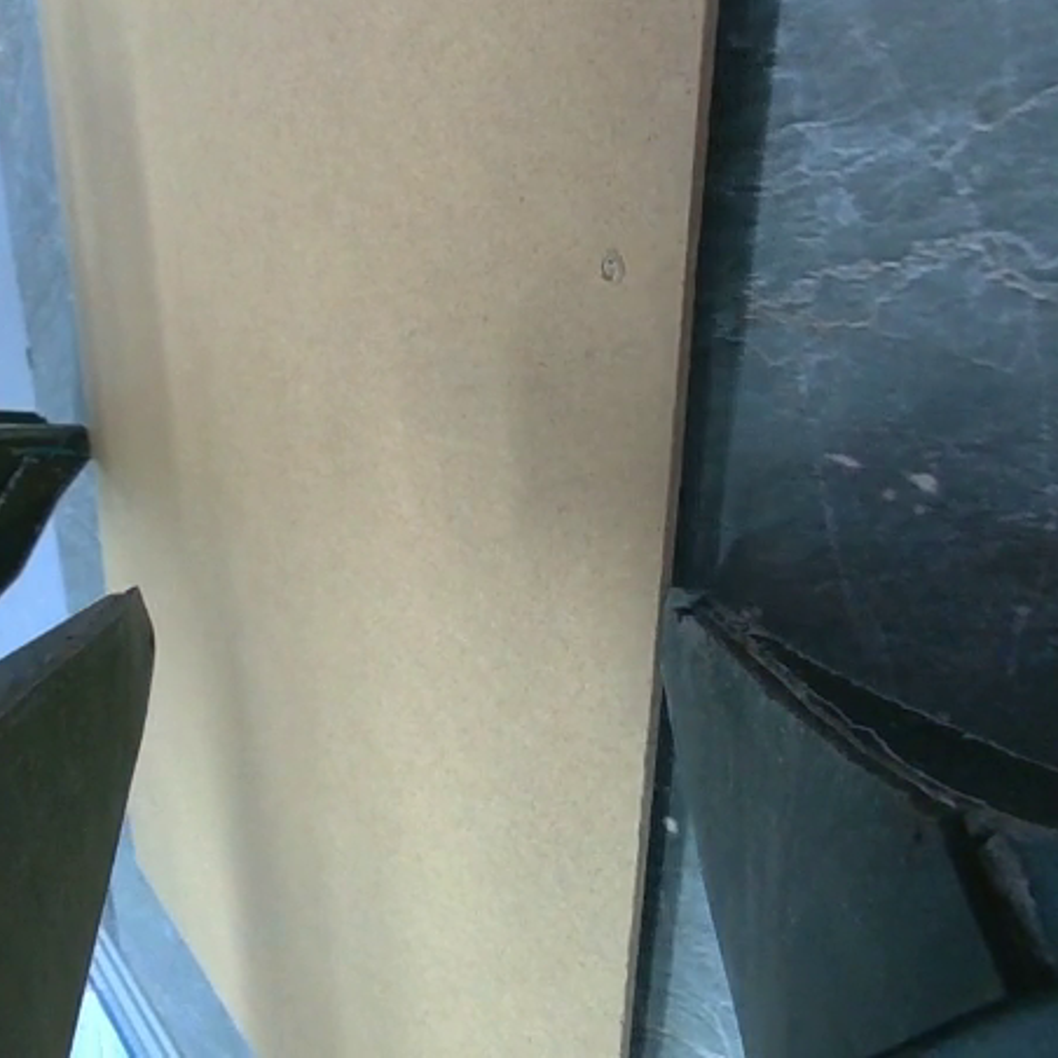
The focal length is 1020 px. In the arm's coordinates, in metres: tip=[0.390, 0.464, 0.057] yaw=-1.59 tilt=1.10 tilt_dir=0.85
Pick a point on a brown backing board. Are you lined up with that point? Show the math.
Brown backing board: at (378, 122)
Spot straight below the gripper: (599, 563)
Offset right in the picture ~ -0.065 m
Offset up in the picture ~ 0.075 m
Picture right, in the arm's axes = (cos(yaw), sin(yaw)) = (cos(-1.59), sin(-1.59)) = (-0.019, -1.000)
Picture up, in the arm's axes = (-sin(yaw), cos(yaw)) = (1.000, -0.019)
Move = offset right * picture right + offset up * picture up = -0.065 * (-0.019, -1.000) + 0.075 * (1.000, -0.019) = (0.076, 0.064) m
Goal = tip + move = (0.390, 0.464) + (0.076, 0.064) = (0.466, 0.528) m
Length of the move = sqrt(0.076**2 + 0.064**2) = 0.099 m
Lined up (within 0.02 m)? 0.099 >= 0.02, so no
